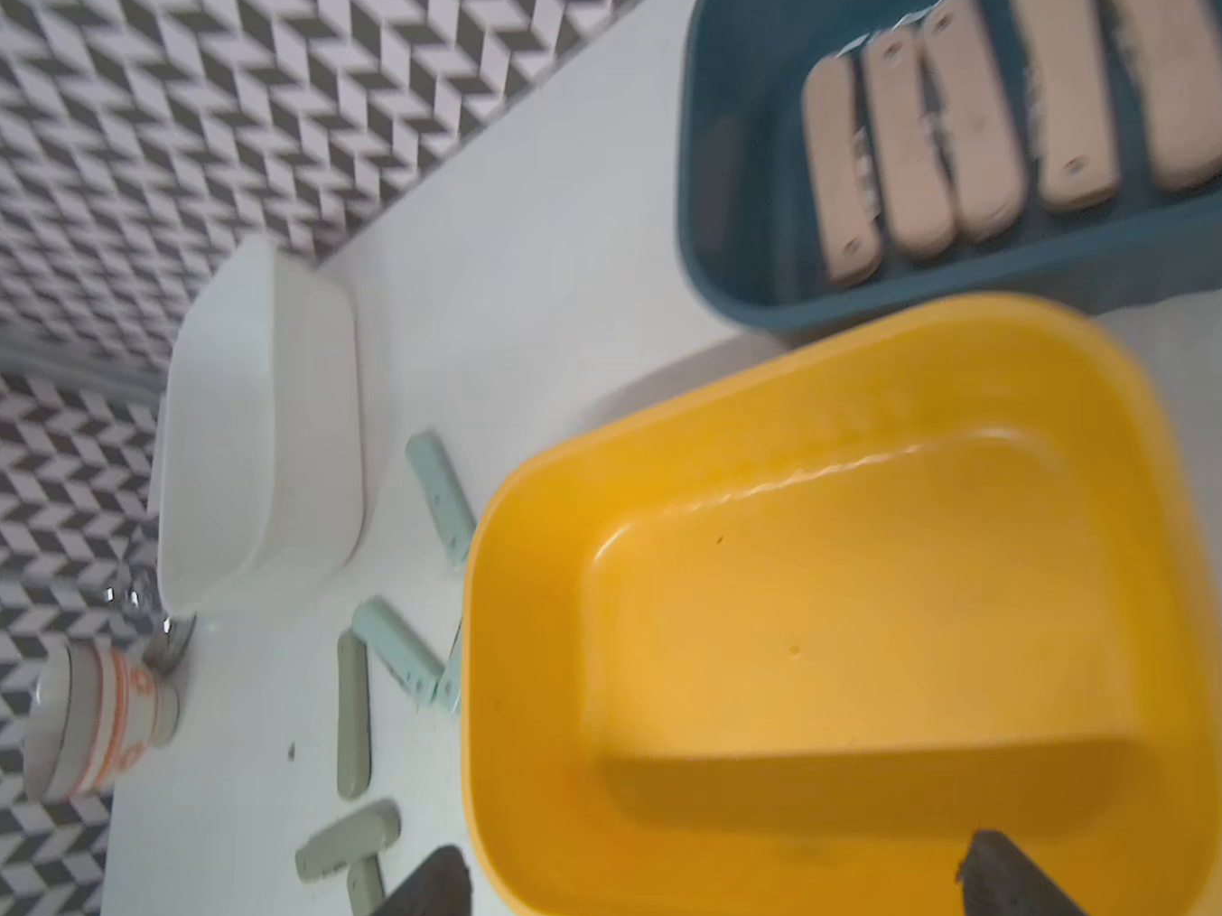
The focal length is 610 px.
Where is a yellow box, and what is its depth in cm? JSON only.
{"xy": [843, 608], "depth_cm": 22.5}
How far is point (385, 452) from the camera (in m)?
0.396
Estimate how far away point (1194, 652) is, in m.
0.130
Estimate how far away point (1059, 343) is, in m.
0.154
